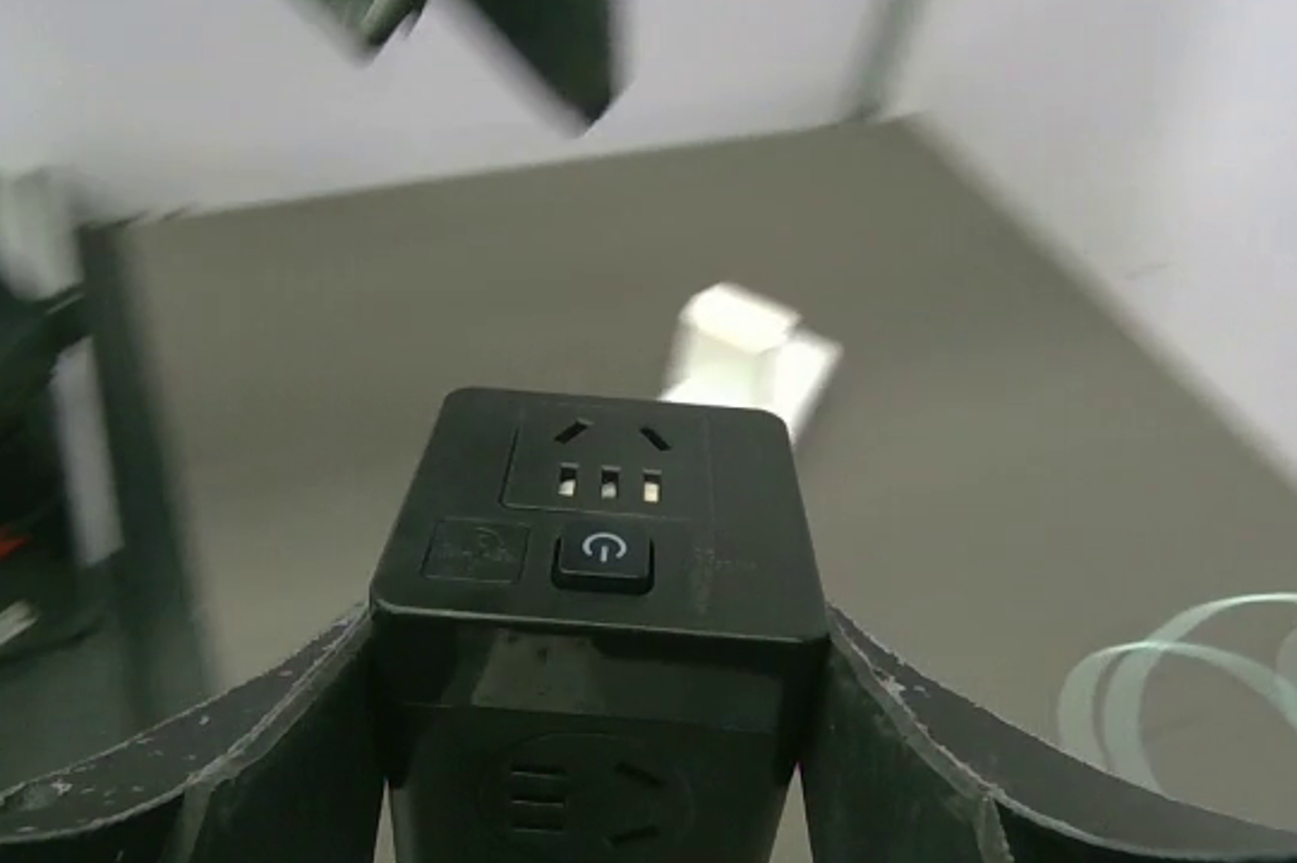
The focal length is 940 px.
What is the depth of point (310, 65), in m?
0.71
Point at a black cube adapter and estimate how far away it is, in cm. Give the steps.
Pixel: (600, 650)
Edges: (374, 633), (824, 663)
Apparent span = sqrt((824 - 374)**2 + (663 - 633)**2) = 451 px
Physical span ~ 5.7 cm
Depth = focal length * physical span / apparent span = 940 * 5.7 / 451 = 11.9 cm
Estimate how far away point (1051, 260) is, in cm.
78.2
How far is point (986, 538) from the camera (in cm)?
58.0
